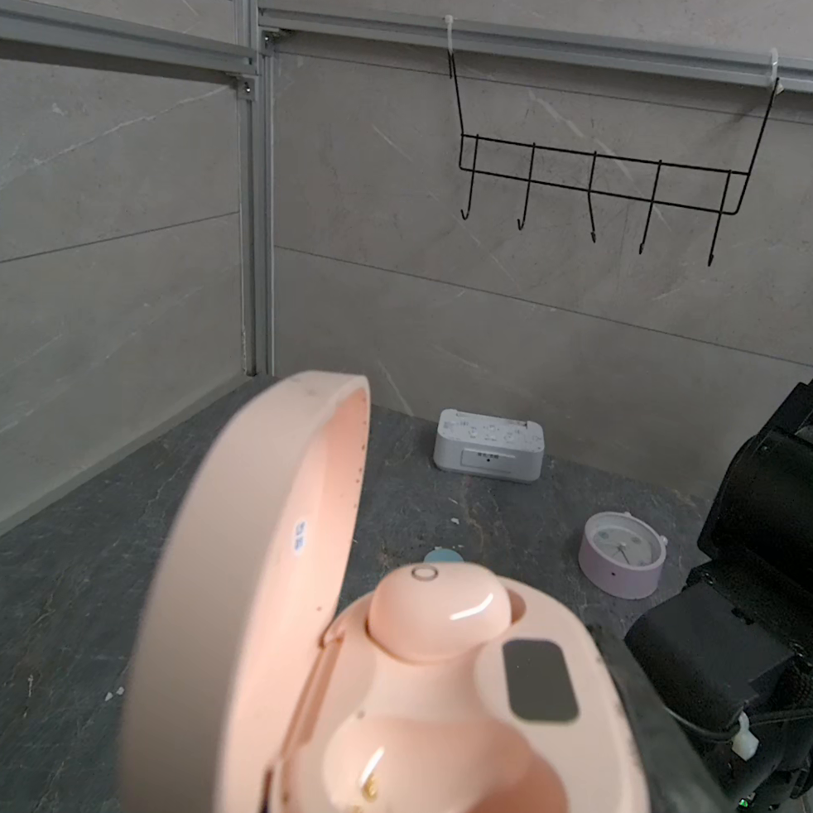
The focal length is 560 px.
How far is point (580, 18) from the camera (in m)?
0.66
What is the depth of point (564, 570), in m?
0.58
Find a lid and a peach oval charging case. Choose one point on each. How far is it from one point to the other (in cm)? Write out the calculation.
Lid: at (242, 599), depth ~ 5.7 cm
Peach oval charging case: at (458, 758), depth ~ 6.5 cm
Gap in the image plane ~ 3.0 cm
Depth gap = 6.5 - 5.7 = 0.8 cm
Straight-line distance = sqrt(gap in the image plane**2 + depth gap**2) = sqrt(3.0**2 + 0.8**2) = 3.1 cm
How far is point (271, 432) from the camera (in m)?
0.07
